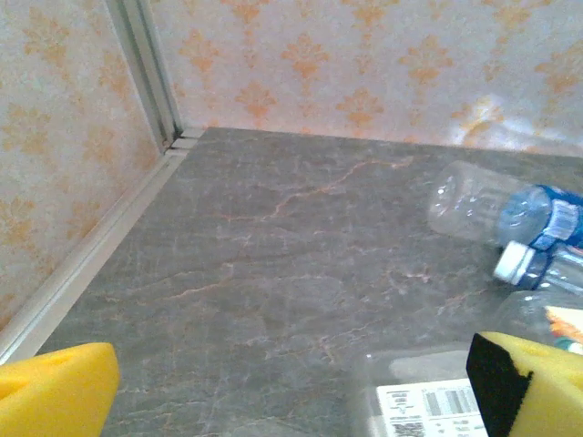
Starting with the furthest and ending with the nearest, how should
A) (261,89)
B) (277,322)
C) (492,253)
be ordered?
(261,89)
(492,253)
(277,322)

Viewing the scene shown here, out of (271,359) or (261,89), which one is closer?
(271,359)

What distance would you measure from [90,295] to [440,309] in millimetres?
302

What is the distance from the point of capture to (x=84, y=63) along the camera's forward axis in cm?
40.3

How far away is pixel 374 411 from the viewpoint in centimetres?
19.0

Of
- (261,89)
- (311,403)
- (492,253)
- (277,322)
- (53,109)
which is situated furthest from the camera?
(261,89)

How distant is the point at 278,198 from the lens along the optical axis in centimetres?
40.0

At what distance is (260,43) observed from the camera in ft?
1.45

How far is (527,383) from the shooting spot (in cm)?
6.9

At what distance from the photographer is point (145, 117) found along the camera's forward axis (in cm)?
51.5

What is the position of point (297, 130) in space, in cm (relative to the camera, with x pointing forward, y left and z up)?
(50.2, -1.4, 12.4)

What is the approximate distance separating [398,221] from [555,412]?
12.14 inches

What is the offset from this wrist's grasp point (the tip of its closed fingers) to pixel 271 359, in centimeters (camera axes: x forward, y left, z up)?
(17.4, 1.3, -7.0)

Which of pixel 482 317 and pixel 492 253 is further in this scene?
pixel 492 253

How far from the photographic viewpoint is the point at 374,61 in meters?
0.42

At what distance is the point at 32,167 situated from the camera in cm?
36.0

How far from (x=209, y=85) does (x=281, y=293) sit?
13.03 inches

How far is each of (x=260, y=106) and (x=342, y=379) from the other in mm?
374

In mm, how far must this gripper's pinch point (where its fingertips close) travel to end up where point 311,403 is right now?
176

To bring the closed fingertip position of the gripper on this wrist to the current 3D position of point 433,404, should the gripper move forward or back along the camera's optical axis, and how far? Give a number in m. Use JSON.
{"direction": "forward", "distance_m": 0.097}

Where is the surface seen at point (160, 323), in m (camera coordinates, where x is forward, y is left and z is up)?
(0.295, 0.104, -0.086)

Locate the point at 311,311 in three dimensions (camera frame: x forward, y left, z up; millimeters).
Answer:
(295, -20, -76)

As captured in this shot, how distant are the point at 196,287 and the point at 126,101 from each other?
0.986 feet

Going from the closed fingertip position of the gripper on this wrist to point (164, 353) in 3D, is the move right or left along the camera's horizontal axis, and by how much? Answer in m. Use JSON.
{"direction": "left", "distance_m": 0.096}

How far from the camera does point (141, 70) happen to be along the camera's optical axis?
0.48m

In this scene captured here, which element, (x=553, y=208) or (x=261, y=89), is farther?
(x=261, y=89)

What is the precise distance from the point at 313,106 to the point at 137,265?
29.8 centimetres
